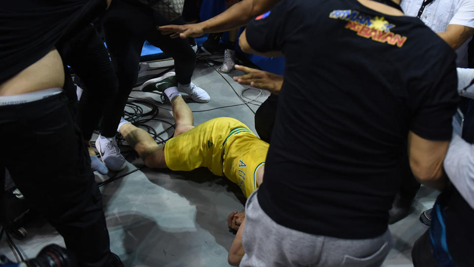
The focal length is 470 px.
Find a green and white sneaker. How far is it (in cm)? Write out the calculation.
Pixel: (160, 83)
Edges: (140, 89), (176, 78)
Size in pixels = sqrt((176 - 140)**2 + (89 - 78)**2) = 38 px
Physical size ~ 28.0 cm
Depth = focal length * physical size / size in pixels = 470 * 28.0 / 38 = 346.3 cm
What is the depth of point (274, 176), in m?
1.522
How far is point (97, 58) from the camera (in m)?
2.122
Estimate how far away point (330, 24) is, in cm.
142.7
